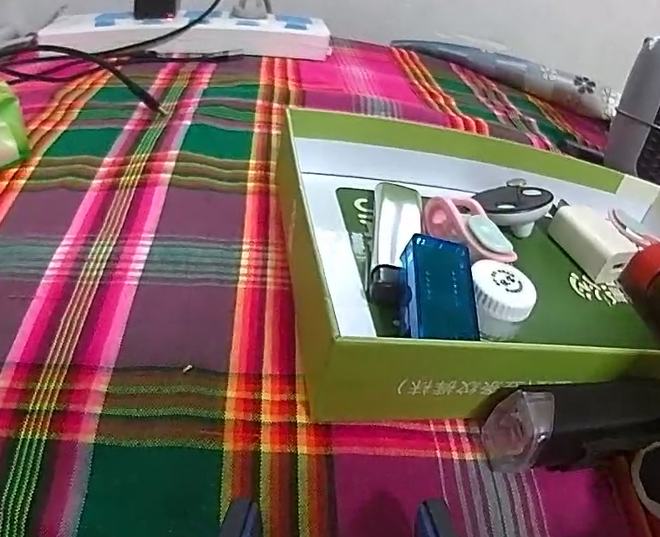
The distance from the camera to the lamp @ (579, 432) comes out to 0.13 meters.
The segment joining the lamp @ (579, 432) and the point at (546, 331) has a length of 0.07 meters.
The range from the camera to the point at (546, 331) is 0.19 meters.
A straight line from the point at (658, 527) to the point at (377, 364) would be 0.12 meters long.
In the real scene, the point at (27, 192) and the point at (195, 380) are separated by 0.14 meters, point to point.
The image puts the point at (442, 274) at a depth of 0.17 meters.
